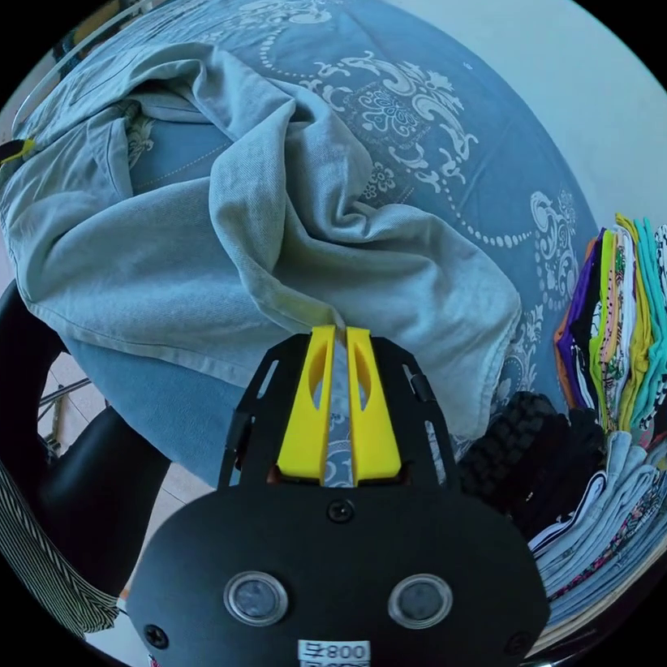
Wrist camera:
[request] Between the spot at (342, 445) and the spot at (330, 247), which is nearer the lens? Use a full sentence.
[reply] For the spot at (330, 247) versus the spot at (342, 445), closer to the camera is the spot at (330, 247).
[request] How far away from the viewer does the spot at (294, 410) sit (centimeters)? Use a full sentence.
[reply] Along the camera's viewing axis, the spot at (294, 410) is 7.5 cm out.
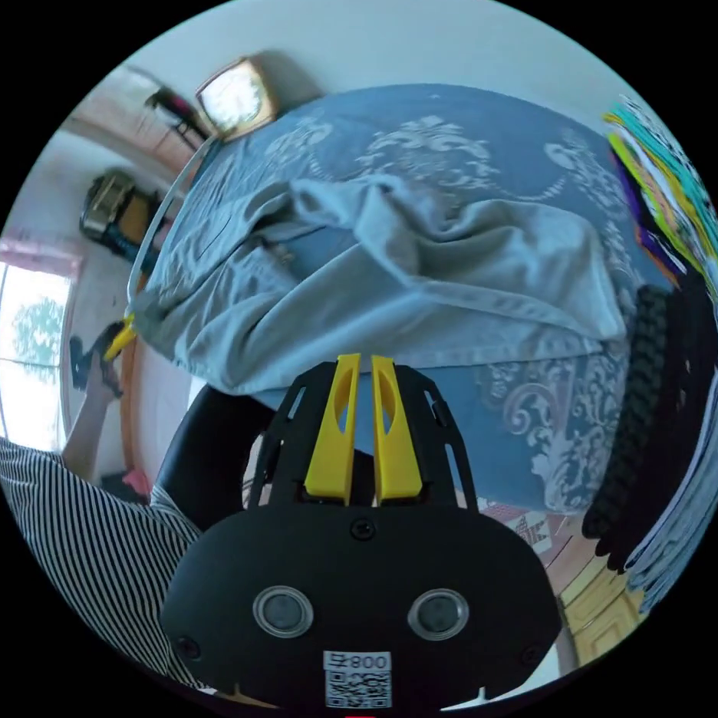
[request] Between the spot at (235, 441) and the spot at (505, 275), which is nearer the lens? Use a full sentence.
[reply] For the spot at (505, 275) versus the spot at (235, 441), closer to the camera is the spot at (505, 275).
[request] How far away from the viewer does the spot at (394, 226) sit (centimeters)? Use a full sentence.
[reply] Along the camera's viewing axis, the spot at (394, 226) is 20.7 cm out.
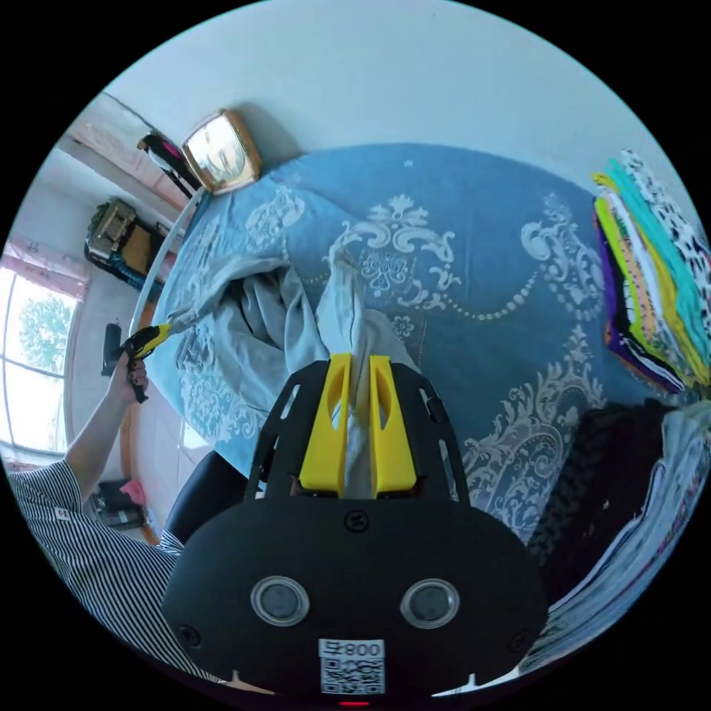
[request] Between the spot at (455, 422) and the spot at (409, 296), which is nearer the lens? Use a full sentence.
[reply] For the spot at (409, 296) versus the spot at (455, 422), closer to the camera is the spot at (455, 422).
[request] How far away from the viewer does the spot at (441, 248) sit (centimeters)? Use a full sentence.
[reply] Along the camera's viewing axis, the spot at (441, 248) is 31.6 cm out.
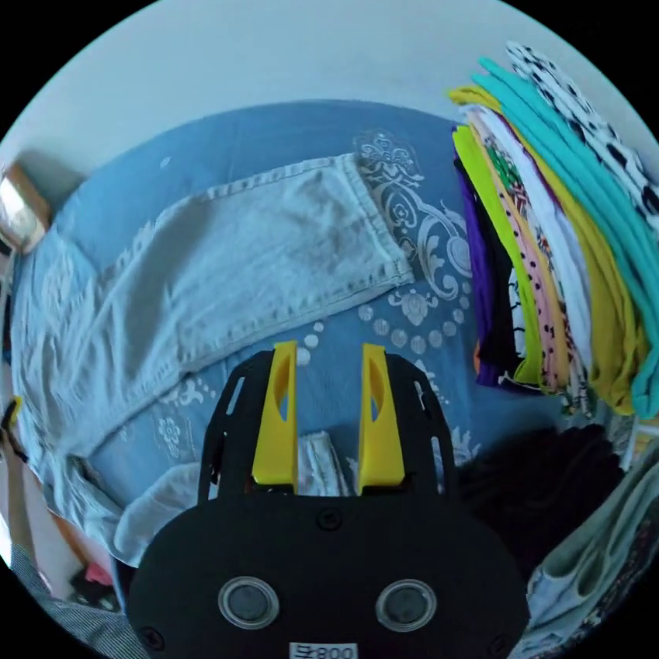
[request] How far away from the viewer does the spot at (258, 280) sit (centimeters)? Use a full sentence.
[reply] Along the camera's viewing axis, the spot at (258, 280) is 22.0 cm out.
